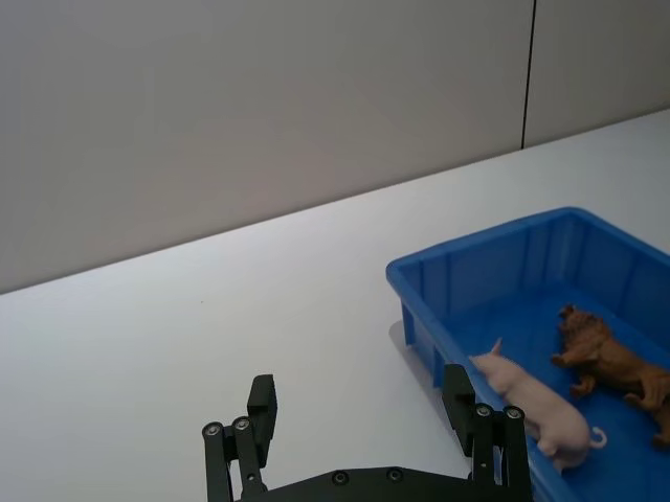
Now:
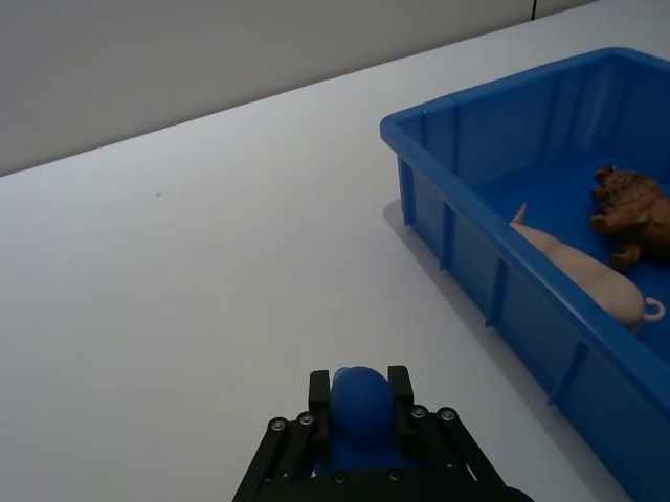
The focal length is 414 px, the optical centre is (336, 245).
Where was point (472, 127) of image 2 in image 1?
[460, 268]
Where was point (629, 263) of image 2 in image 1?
[584, 393]
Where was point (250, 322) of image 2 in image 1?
[276, 427]
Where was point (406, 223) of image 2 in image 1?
[407, 343]
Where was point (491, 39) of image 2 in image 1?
[485, 166]
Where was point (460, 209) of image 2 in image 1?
[443, 353]
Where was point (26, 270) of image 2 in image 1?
[90, 367]
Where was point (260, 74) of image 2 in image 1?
[288, 194]
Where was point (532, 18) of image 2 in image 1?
[522, 146]
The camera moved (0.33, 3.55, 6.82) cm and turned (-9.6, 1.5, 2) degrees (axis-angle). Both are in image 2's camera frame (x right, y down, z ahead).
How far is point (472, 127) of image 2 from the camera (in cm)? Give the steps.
Match in image 1: (460, 268)
Lens distortion: small
With the camera's turn undone = (460, 268) rotated by (9.6, -1.5, -2) degrees = (448, 194)
Shift in y = 194 - 127 = 67 px
Pixels from centre = 194 - 245 = -51 px
Depth = (focal length * move down - pixels from centre * move ahead) / shift = (414 * 3.55 - (-51) * 6.82) / 67 = (1469.7 - (-347.82)) / 67 = 1817.52 / 67 = 27.1 cm
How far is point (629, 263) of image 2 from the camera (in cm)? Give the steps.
Match in image 1: (584, 393)
Lens distortion: small
With the camera's turn undone = (584, 393) rotated by (9.6, -1.5, -2) degrees = (563, 309)
Shift in x = 563 - 629 = -66 px
Pixels from centre = 563 - 336 = 227 px
Depth = (focal length * move right - pixels from centre * move ahead) / shift = (414 * 0.33 - 227 * 6.82) / (-66) = (136.62 - 1548.14) / (-66) = -1411.52 / (-66) = 21.4 cm
